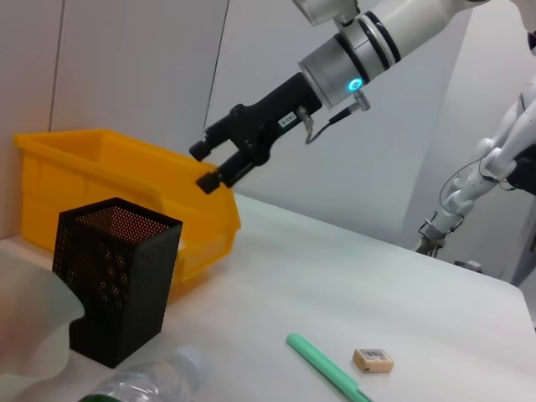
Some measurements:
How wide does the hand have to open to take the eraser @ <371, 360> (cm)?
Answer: Around 2.2 centimeters, I'd say.
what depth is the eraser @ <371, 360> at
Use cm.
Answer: Around 48.3 centimeters.
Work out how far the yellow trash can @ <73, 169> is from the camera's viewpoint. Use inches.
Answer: The camera is 20.4 inches from the yellow trash can @ <73, 169>.
